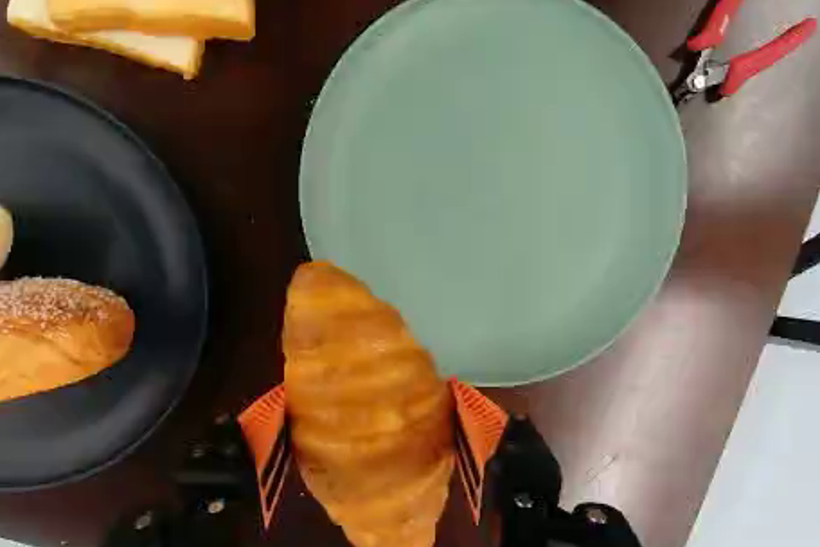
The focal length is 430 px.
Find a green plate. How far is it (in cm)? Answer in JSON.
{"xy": [493, 170], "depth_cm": 29.2}
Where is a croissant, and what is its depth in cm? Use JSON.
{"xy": [369, 403], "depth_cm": 14.9}
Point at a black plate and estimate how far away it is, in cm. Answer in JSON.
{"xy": [101, 218], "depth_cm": 28.1}
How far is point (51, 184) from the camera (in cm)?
27.6
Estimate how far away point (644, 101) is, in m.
0.284
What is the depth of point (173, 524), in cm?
12.4
